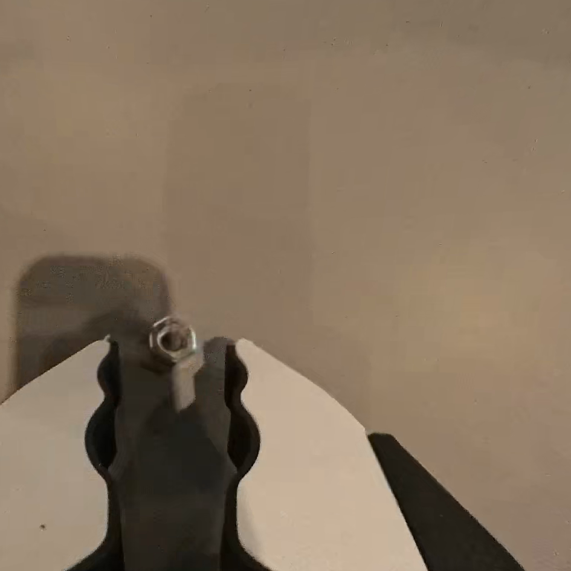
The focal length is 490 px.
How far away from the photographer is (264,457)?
83 millimetres

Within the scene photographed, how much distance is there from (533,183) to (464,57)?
5.6cm

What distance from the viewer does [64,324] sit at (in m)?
0.14

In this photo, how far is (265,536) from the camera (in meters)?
0.07

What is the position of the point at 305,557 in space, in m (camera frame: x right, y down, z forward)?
(0.003, 0.039, 0.065)

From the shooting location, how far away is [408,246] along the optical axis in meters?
0.18

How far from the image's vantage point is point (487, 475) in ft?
0.52

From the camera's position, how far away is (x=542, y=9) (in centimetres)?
24.6

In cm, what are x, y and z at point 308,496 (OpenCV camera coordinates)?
(0.3, 3.5, 7.6)

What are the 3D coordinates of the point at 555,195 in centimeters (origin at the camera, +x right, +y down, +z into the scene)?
(8.9, -2.6, 20.9)

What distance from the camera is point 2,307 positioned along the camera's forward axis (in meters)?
0.14

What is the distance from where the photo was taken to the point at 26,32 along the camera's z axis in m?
0.18

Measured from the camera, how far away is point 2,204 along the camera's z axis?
152mm
